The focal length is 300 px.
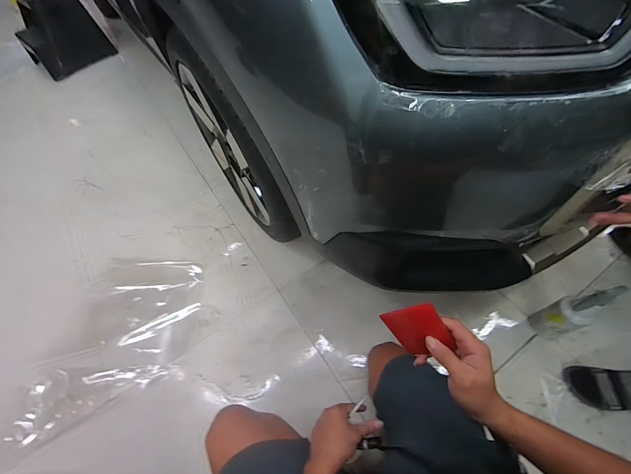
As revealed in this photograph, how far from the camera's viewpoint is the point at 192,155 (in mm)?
1444

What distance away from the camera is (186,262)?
46.20 inches

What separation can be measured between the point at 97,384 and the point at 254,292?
0.562 meters

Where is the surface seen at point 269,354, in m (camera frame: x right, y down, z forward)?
(-0.146, 0.370, 0.934)

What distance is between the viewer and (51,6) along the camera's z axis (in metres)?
1.718

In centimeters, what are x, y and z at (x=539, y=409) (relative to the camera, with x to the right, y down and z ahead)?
(60.4, 46.5, 79.9)

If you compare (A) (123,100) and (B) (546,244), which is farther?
(A) (123,100)

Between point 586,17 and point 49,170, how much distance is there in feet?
6.195

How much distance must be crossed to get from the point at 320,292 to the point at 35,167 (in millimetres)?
1493

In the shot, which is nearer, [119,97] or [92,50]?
[119,97]

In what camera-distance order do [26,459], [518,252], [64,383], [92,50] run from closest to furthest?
[518,252] → [26,459] → [64,383] → [92,50]

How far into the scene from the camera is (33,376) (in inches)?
40.19

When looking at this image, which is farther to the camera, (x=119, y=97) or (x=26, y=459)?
(x=119, y=97)

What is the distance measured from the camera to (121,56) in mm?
1976

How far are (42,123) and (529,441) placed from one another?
2395 mm

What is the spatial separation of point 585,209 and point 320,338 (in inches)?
28.97

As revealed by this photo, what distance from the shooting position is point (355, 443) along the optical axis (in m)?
0.513

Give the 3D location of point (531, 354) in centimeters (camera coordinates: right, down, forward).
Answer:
(62.4, 34.0, 85.7)

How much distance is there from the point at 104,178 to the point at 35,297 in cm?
59.2

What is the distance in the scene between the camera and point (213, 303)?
3.453 ft

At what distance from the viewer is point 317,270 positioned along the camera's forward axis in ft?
3.624

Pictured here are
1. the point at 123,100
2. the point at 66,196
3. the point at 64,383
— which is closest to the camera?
the point at 64,383

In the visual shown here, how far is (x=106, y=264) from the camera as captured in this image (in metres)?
1.168
